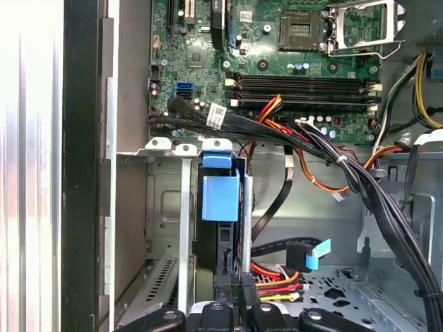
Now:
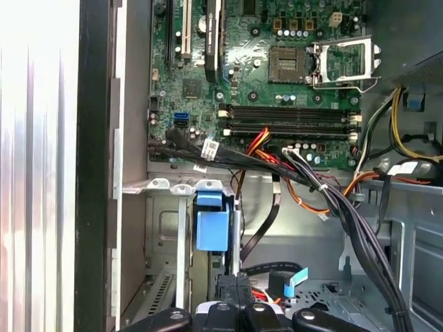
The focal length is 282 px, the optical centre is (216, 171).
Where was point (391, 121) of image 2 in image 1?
[414, 90]
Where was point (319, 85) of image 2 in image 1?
[334, 52]
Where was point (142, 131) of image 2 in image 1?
[142, 101]
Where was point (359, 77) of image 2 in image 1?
[379, 41]
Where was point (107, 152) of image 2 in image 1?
[98, 104]
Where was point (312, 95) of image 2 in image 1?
[327, 64]
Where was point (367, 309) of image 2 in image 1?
[387, 295]
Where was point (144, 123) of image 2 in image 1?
[144, 93]
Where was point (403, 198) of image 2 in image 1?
[431, 170]
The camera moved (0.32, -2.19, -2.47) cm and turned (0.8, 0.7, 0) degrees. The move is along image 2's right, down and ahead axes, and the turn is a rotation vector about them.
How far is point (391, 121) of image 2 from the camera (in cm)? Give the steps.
Same point in image 1: (414, 90)
Lens distortion: small
Without the rotation = (414, 90) rotated by (-0.8, -0.7, 0) degrees = (408, 95)
Parallax in y = 95 - 121 = -26 px
Pixels from centre = 95 - 171 = -76 px
Depth = (focal length × move down - pixels from centre × move ahead) / parallax = (282 × (-2.19) - (-76) × (-2.47)) / (-26) = (-617.58 - 187.72) / (-26) = -805.3 / (-26) = 31.0 cm
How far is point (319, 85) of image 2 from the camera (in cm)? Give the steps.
Same point in image 1: (334, 52)
Lens distortion: small
Without the rotation = (334, 52) rotated by (-0.8, -0.7, 0) degrees = (329, 57)
Parallax in y = 57 - 85 = -28 px
Pixels from centre = 57 - 171 = -114 px
Depth = (focal length × move down - pixels from centre × move ahead) / parallax = (282 × (-2.19) - (-114) × (-2.47)) / (-28) = (-617.58 - 281.58) / (-28) = -899.16 / (-28) = 32.1 cm
